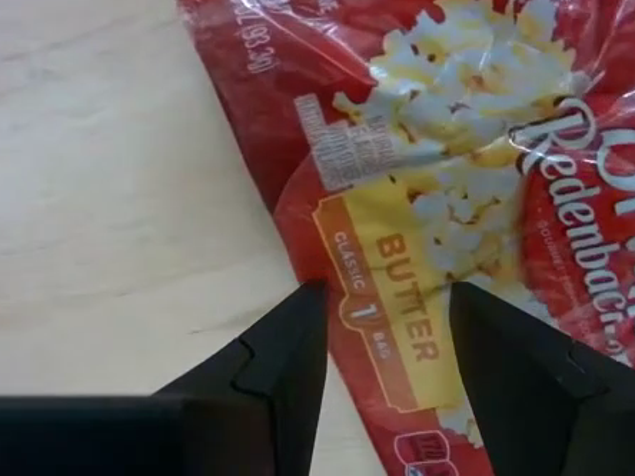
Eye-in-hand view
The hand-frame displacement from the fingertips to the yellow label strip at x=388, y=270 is 0.001 metres to the left, 0.011 metres up and 0.004 metres back.
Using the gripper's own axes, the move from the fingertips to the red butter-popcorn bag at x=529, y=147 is 0.026 metres to the right, 0.038 metres up and 0.006 metres back.
